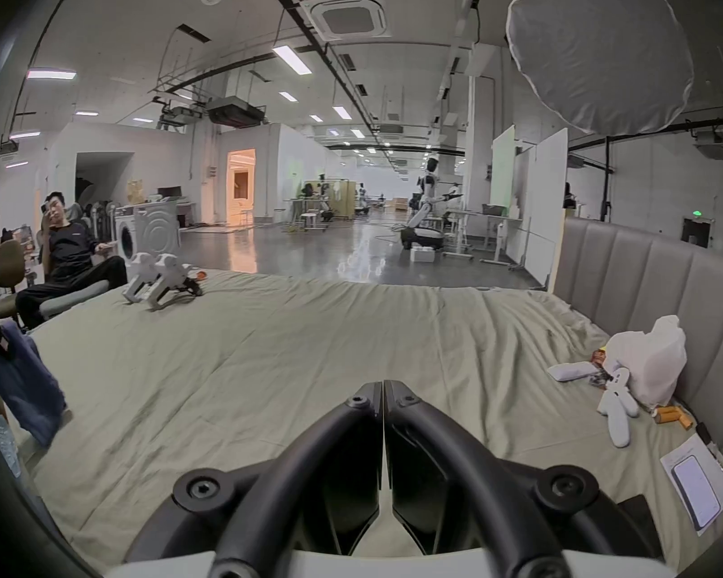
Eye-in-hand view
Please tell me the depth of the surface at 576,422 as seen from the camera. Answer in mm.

313 mm

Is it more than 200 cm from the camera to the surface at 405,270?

yes

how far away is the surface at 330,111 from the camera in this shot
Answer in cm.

636.5 cm

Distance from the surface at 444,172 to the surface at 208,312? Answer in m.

7.120 m

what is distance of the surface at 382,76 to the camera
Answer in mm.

5422 mm

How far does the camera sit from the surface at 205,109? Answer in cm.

484.3 cm

